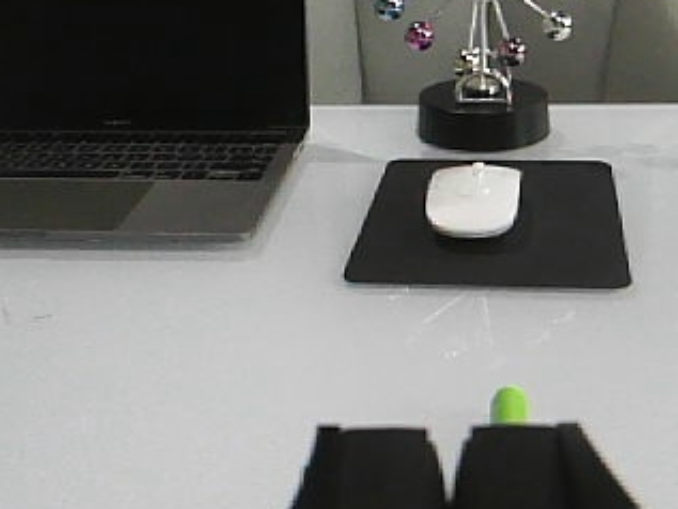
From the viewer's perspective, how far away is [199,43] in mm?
830

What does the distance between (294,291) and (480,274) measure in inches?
4.18

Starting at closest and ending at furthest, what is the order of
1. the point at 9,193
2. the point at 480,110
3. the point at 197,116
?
the point at 9,193 < the point at 480,110 < the point at 197,116

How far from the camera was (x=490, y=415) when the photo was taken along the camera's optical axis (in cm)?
45.8

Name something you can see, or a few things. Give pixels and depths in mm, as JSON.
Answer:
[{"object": "green marker", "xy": [505, 405], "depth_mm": 449}, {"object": "white mouse", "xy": [475, 197], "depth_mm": 646}]

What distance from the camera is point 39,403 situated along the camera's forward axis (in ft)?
1.651

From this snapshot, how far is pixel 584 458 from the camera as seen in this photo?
0.350 ft

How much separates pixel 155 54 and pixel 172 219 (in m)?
0.214

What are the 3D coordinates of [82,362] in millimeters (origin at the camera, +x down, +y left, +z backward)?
(53, 126, -536)

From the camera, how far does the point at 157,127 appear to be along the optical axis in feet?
2.791

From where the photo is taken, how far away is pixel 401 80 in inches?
42.76

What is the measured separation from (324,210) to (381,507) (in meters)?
0.605

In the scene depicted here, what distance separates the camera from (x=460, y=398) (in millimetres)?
485

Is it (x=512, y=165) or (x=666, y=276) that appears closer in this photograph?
(x=666, y=276)

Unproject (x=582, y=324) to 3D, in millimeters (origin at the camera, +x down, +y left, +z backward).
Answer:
(36, -127, -541)

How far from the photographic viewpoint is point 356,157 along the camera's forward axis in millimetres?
800

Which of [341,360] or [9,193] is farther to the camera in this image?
[9,193]

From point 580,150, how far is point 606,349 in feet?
0.987
